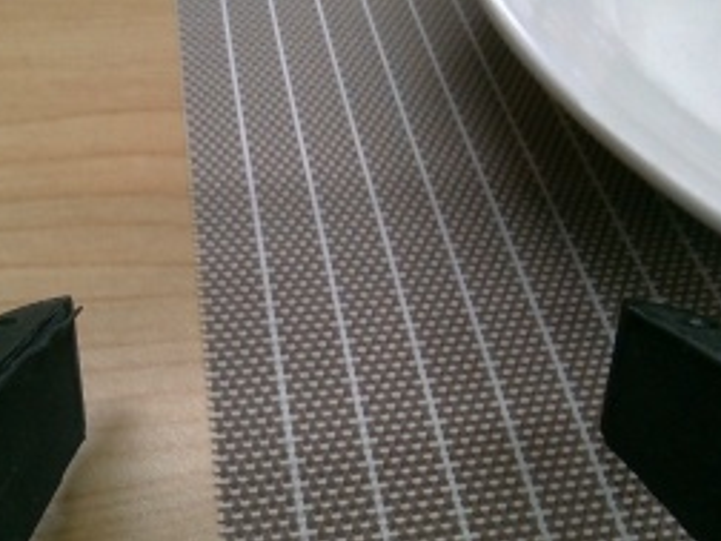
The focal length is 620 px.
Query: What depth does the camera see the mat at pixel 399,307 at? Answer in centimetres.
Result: 12.3
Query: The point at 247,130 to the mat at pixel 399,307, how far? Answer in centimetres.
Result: 5.6
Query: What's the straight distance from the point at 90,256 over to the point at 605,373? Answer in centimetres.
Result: 10.2
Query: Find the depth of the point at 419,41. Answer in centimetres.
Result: 16.8
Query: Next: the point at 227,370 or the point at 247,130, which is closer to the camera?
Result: point at 227,370
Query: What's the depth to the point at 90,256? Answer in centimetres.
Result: 11.9
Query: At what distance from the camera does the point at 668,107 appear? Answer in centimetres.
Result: 12.6
